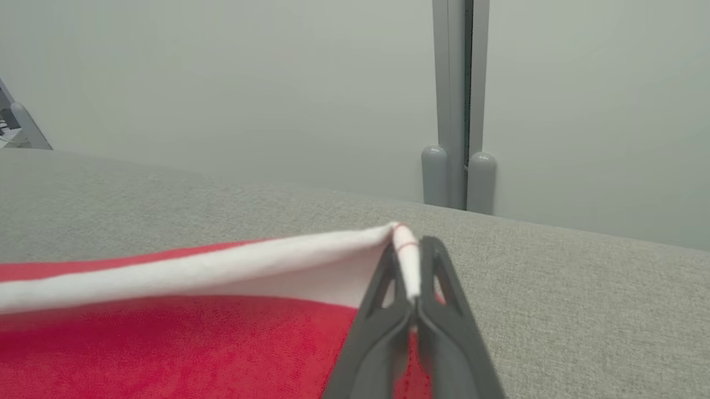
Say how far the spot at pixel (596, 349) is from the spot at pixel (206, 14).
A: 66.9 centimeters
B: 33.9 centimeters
A
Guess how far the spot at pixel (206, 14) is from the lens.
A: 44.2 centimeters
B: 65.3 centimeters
B
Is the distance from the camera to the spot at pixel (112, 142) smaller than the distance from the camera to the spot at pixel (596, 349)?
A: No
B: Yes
A
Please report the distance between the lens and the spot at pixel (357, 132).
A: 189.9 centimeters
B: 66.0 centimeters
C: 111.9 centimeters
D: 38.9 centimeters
B
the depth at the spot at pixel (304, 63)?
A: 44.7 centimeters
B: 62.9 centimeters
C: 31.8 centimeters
B
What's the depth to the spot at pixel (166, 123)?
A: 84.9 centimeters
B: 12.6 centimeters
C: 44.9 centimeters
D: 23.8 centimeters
A
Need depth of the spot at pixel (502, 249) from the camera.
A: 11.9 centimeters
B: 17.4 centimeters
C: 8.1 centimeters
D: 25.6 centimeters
D
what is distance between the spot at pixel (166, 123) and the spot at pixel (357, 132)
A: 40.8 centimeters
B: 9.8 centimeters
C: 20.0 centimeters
A
